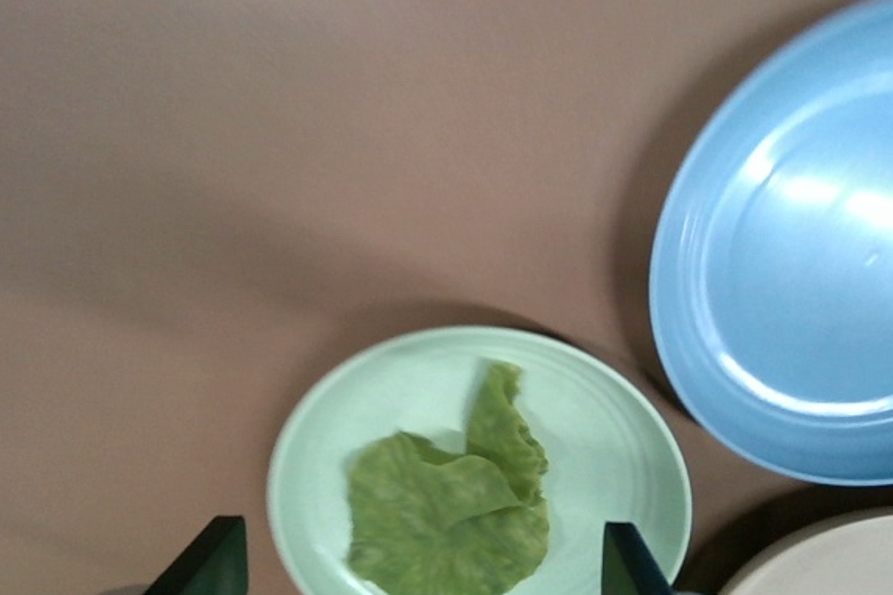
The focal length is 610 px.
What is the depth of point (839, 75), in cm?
22.2
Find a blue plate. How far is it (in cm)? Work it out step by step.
Location: (834, 253)
Edge pixels: (804, 33), (804, 478)
Span in pixels = 478 − 33 = 445 px
True span ≈ 18.2 cm
Distance from the camera = focal length × true span ÷ span in pixels = 610 × 18.2 ÷ 445 = 24.9 cm
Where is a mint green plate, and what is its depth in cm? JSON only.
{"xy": [615, 425], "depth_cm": 27.6}
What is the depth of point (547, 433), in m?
0.283
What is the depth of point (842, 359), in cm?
26.7
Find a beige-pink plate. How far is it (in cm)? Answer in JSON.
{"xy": [857, 581], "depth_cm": 31.1}
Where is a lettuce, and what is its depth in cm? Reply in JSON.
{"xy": [451, 516], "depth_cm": 28.9}
